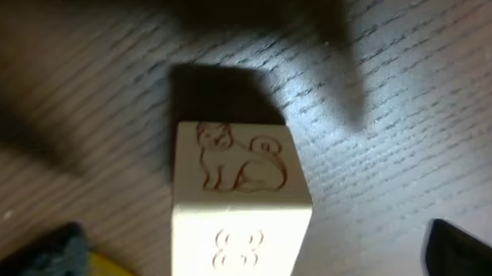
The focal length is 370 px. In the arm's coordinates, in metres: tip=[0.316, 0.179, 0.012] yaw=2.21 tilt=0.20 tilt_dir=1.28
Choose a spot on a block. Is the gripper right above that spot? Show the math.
Block: at (241, 218)
Going straight down, the gripper lands at: (248, 253)
Error right in the picture ~ -0.001 m
Error up in the picture ~ 0.020 m
Picture right, in the arm's axes = (cos(yaw), sin(yaw)) = (cos(2.21), sin(2.21)) = (-0.597, 0.803)
Picture up, in the arm's axes = (-sin(yaw), cos(yaw)) = (-0.803, -0.597)
Move = error right * picture right + error up * picture up = -0.001 * (-0.597, 0.803) + 0.020 * (-0.803, -0.597) = (-0.015, -0.013) m
Goal = tip + move = (0.316, 0.179) + (-0.015, -0.013) = (0.301, 0.166) m
Distance to move = sqrt((-0.015)**2 + (-0.013)**2) = 0.01985 m
Lined up (within 0.02 m)? 0.01985 < 0.02, so yes
